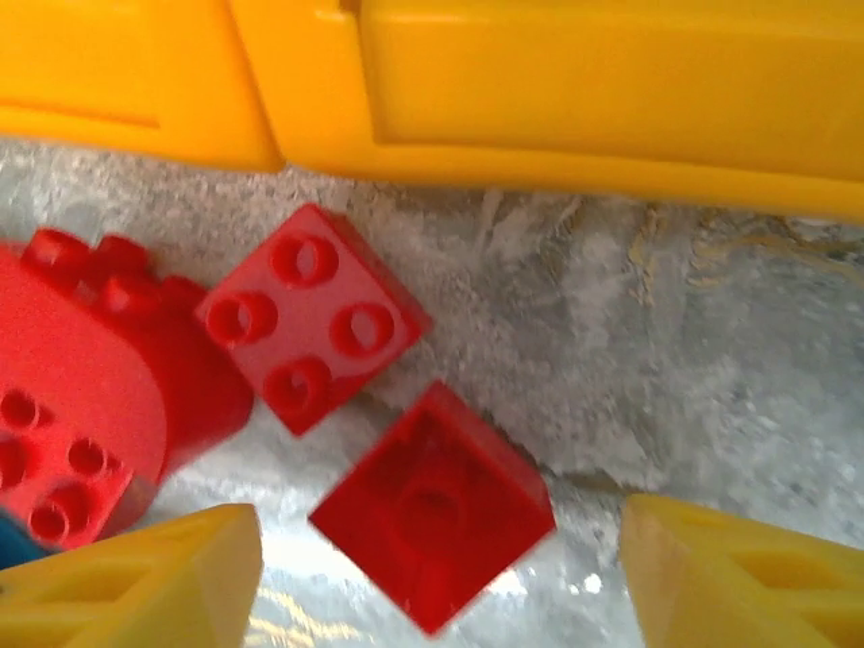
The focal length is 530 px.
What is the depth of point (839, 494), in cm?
10.6
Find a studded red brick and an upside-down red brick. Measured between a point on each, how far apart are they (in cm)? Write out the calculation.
Studded red brick: at (312, 317), depth ≈ 9.4 cm
Upside-down red brick: at (434, 508), depth ≈ 9.2 cm
Difference across the image ≈ 4.0 cm
Depth difference = 9.4 - 9.2 = 0.2 cm
Straight-line distance = sqrt(difference across the image^2 + depth difference^2) = sqrt(4.0^2 + 0.2^2) = 4.0 cm
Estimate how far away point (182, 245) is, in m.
0.116
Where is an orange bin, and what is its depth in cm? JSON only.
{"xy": [540, 81], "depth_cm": 6.5}
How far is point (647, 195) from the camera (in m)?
0.077
